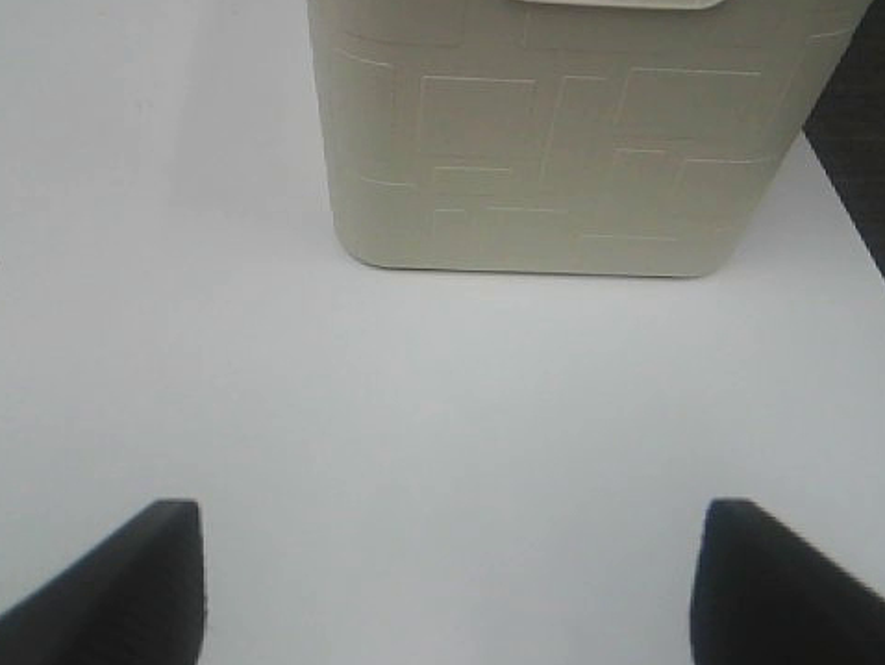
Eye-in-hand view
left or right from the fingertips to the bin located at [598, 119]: right
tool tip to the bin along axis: 245 mm
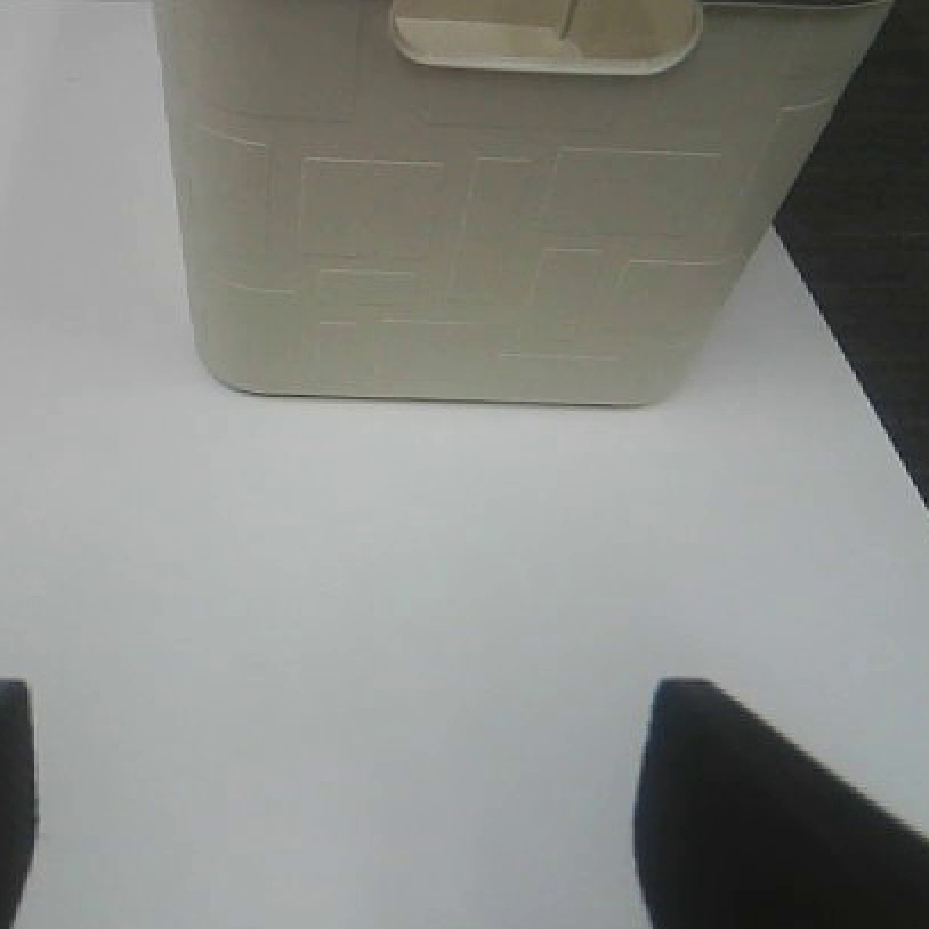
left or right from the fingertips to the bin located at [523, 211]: right
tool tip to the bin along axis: 245 mm
